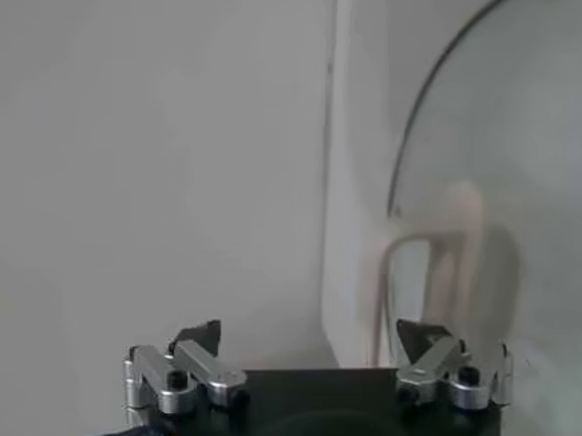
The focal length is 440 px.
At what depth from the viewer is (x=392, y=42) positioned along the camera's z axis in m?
0.346

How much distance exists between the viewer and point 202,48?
1.666ft

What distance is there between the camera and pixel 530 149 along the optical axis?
0.639 feet

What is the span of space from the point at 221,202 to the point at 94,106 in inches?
7.32

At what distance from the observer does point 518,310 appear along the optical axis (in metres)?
0.203

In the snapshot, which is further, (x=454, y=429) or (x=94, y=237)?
(x=94, y=237)

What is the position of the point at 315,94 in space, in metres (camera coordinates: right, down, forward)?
(0.029, -0.151, 0.541)

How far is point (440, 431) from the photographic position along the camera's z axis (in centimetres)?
13.7

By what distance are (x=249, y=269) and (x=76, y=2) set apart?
37.2 cm

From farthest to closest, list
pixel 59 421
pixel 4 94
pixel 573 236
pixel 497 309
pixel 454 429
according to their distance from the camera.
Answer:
1. pixel 59 421
2. pixel 4 94
3. pixel 497 309
4. pixel 573 236
5. pixel 454 429

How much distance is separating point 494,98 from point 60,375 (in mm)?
633

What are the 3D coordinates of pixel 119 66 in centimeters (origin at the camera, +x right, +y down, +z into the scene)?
(-19.6, -17.3, 50.0)

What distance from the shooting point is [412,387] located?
15.2 cm

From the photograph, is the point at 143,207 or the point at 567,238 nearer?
the point at 567,238

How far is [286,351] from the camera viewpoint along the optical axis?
63.9 cm

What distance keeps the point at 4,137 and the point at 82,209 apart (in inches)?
4.59

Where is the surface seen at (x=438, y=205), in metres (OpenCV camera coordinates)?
(0.092, -0.008, 0.275)

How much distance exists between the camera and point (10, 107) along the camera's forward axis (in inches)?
19.48

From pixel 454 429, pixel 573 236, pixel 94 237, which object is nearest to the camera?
pixel 454 429

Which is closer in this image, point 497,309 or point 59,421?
point 497,309

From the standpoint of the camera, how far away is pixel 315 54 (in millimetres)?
528

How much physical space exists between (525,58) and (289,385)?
0.569 ft

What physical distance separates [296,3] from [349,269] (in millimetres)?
310
